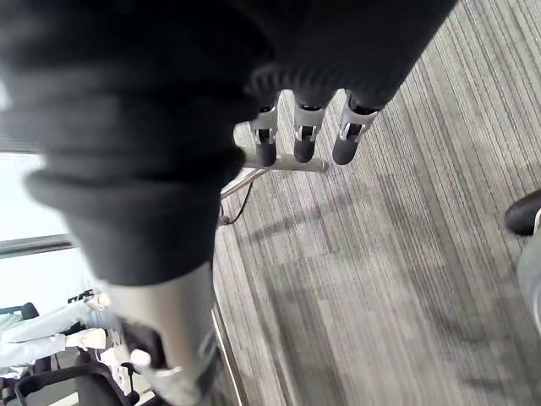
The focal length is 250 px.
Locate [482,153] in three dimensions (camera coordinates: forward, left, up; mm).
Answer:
(473, -406, 109)

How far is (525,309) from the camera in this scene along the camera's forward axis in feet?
1.501

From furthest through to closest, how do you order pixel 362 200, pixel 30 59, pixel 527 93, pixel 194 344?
pixel 362 200, pixel 527 93, pixel 194 344, pixel 30 59

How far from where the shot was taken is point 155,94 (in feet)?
0.149

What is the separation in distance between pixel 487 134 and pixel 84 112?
0.622m

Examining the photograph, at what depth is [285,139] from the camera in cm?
72.8

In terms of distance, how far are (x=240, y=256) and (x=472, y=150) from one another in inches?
26.18

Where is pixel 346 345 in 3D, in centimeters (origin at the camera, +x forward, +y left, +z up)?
(67.1, -21.6, -34.9)

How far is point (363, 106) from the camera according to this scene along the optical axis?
0.114 metres

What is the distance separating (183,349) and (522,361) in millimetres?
685

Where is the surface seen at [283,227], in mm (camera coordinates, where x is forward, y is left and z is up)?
(754, -59, -46)

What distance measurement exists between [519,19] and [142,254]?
2.228 ft

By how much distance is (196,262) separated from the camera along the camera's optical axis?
0.067m

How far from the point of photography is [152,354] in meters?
0.072

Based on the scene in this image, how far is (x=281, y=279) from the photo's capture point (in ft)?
2.544

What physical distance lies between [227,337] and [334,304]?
18.45 inches

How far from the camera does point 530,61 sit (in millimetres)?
417

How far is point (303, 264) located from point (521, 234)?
1.486 feet

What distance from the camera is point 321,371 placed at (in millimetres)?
724

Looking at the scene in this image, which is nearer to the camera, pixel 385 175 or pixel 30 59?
pixel 30 59

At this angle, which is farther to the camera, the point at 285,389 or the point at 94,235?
the point at 285,389

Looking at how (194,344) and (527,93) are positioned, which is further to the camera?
(527,93)

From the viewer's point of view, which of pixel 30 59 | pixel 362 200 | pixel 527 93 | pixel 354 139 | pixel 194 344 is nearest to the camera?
pixel 30 59
